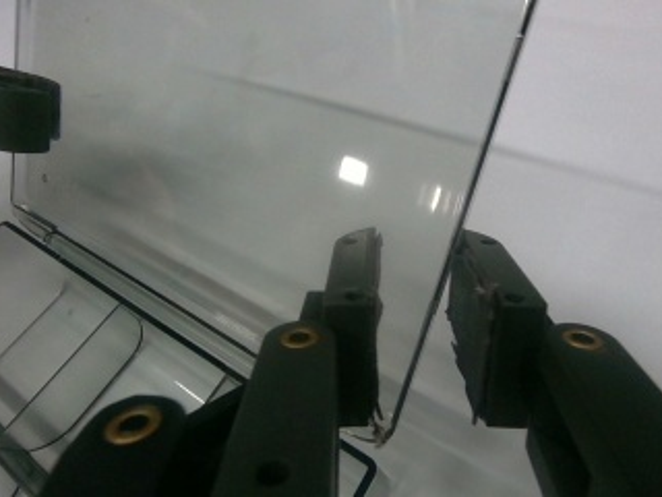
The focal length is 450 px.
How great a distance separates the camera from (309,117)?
0.259 metres

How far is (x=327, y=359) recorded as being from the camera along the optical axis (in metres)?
0.066

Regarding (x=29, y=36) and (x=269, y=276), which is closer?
(x=269, y=276)

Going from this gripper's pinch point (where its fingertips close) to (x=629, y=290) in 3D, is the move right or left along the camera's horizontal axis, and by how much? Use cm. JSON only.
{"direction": "right", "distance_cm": 9.2}

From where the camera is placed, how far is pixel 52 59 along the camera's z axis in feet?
1.218

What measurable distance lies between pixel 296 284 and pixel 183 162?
0.376 ft

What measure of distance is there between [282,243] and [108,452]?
0.160m

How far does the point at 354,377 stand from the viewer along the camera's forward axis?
3.01 inches

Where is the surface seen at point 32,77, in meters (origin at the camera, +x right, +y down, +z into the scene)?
(-0.114, -0.066, 0.182)

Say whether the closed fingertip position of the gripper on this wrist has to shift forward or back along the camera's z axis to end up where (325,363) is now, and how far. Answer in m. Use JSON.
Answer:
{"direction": "back", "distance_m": 0.046}

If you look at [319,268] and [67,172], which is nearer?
[319,268]

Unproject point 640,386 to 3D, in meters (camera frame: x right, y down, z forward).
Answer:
(0.042, 0.019, 0.057)

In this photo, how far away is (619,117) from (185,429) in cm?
22.9

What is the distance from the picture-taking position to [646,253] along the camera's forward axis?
0.534 feet

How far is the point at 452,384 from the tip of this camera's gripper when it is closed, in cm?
6.5

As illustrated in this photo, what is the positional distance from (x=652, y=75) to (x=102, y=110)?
33.0 cm

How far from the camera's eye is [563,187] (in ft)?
0.620

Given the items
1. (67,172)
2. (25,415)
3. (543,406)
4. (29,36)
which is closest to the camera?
(543,406)

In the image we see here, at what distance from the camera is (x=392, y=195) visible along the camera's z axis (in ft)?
0.699

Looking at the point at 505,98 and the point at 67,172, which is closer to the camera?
the point at 505,98

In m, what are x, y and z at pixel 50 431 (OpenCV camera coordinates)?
(-0.108, 0.071, 0.184)

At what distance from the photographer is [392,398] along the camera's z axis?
0.522 feet

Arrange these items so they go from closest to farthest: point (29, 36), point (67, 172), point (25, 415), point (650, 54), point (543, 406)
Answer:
point (543, 406) → point (25, 415) → point (650, 54) → point (67, 172) → point (29, 36)

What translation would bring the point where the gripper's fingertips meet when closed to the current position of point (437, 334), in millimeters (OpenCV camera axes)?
(22, 26, 56)

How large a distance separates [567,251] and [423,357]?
0.072 meters

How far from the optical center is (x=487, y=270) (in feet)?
0.271
